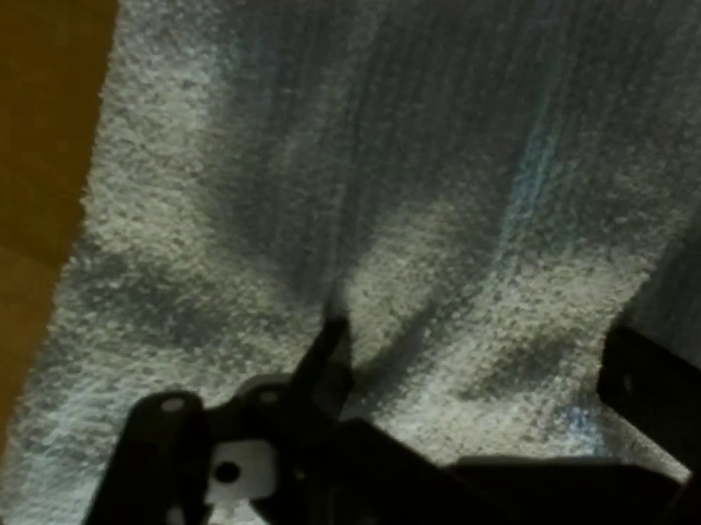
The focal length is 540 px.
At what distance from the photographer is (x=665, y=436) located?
9.0 centimetres

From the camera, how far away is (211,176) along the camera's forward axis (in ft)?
0.463

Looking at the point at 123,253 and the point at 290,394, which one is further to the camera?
the point at 123,253

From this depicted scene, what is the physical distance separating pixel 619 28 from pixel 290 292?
0.343 ft

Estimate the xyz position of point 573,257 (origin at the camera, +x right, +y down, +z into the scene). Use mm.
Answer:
(57, -1, 136)

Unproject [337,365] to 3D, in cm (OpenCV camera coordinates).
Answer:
(-0.3, 2.5, 12.8)

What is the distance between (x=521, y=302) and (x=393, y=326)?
0.034m

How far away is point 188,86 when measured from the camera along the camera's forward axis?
0.441ft

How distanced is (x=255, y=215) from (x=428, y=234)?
46 mm

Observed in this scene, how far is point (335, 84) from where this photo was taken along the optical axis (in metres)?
0.132

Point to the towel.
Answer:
(438, 240)

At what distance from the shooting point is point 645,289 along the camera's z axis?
0.451 ft

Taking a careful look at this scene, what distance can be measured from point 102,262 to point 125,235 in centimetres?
1.0

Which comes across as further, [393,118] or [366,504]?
[393,118]

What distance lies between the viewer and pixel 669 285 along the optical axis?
13.7 cm

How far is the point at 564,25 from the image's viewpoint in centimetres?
12.5

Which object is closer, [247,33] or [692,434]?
[692,434]

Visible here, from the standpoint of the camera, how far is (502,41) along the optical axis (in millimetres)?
127
